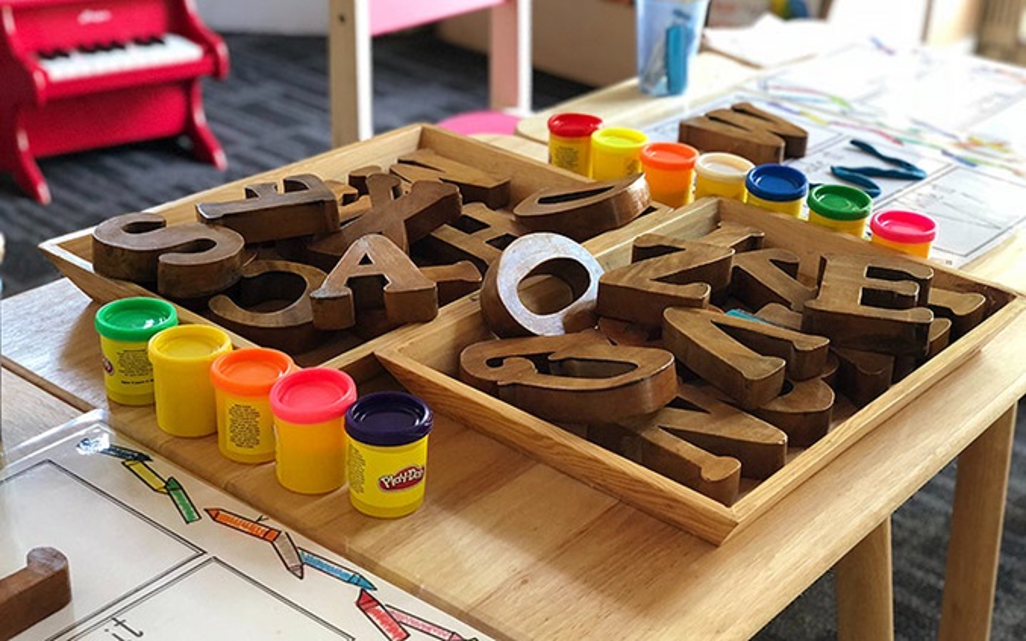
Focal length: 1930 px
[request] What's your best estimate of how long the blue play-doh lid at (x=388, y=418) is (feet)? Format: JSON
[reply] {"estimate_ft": 0.2}
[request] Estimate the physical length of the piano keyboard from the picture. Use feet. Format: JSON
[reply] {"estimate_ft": 0.9}
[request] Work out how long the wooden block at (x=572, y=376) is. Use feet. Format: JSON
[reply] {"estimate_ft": 0.5}
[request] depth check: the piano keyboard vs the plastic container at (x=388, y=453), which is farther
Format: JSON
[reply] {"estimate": "piano keyboard"}
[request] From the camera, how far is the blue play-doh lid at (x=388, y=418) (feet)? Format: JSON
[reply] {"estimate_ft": 4.3}
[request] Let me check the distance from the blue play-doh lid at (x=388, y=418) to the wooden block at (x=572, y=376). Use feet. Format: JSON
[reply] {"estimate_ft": 0.5}
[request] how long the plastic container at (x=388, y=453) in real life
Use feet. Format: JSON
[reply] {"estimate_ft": 0.3}
